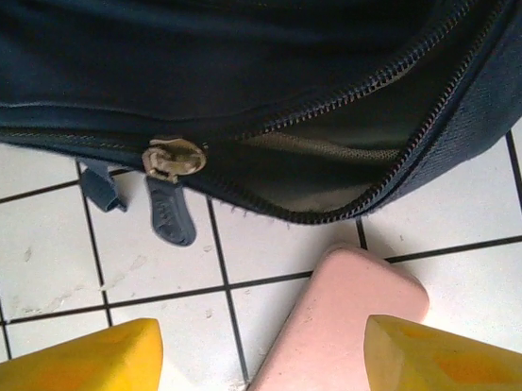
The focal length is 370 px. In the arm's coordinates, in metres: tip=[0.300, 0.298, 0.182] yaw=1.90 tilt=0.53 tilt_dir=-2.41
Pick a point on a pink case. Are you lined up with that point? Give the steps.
Pink case: pixel (311, 380)
Where the gripper would land: (314, 253)
Gap right in the picture ~ -0.002 m
Gap up in the picture ~ -0.076 m
Picture right, in the arm's axes = (cos(yaw), sin(yaw)) = (cos(1.90), sin(1.90)) = (-0.323, 0.946)
Picture up, in the arm's axes = (-sin(yaw), cos(yaw)) = (-0.946, -0.323)
Move = gap right * picture right + gap up * picture up = -0.002 * (-0.323, 0.946) + (-0.076) * (-0.946, -0.323) = (0.073, 0.023) m
Target = tip + move = (0.300, 0.298) + (0.073, 0.023) = (0.373, 0.321) m
Distance to move = sqrt(0.073**2 + 0.023**2) = 0.077 m
Lined up (within 0.02 m)? 0.077 >= 0.02, so no
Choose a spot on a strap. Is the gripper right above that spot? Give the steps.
Strap: pixel (99, 187)
Where the gripper would land: (314, 253)
Gap right in the picture ~ -0.157 m
Gap up in the picture ~ 0.050 m
Picture right, in the arm's axes = (cos(yaw), sin(yaw)) = (cos(1.90), sin(1.90)) = (-0.323, 0.946)
Picture up, in the arm's axes = (-sin(yaw), cos(yaw)) = (-0.946, -0.323)
Move = gap right * picture right + gap up * picture up = -0.157 * (-0.323, 0.946) + 0.050 * (-0.946, -0.323) = (0.003, -0.165) m
Target = tip + move = (0.300, 0.298) + (0.003, -0.165) = (0.303, 0.133) m
Distance to move = sqrt(0.003**2 + (-0.165)**2) = 0.165 m
Lined up (within 0.02 m)? 0.165 >= 0.02, so no
